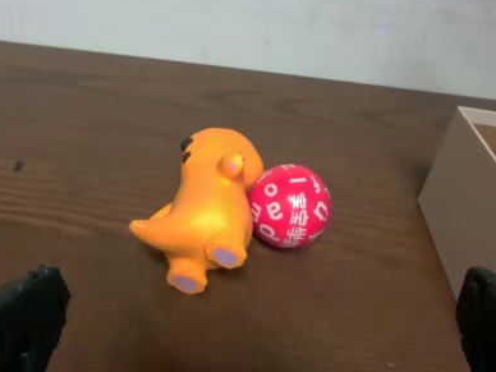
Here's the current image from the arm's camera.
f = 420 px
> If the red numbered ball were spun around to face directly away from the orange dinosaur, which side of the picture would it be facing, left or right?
Right
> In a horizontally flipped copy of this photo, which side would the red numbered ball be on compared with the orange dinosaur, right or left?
Left
